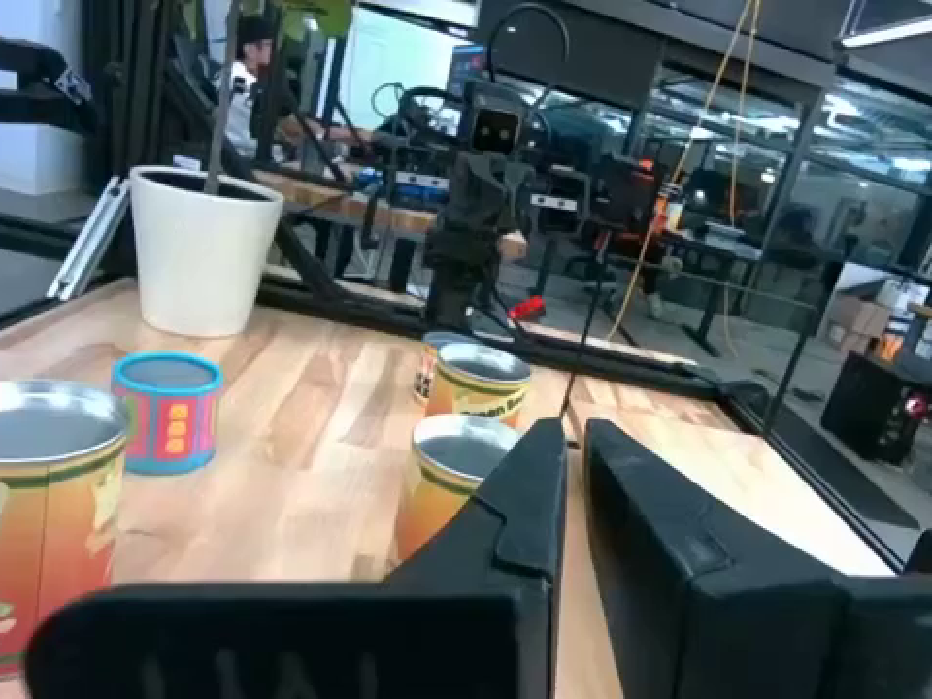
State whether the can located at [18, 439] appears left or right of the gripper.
Left

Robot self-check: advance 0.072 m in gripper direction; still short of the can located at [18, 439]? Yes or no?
Yes

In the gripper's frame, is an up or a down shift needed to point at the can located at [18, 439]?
Down

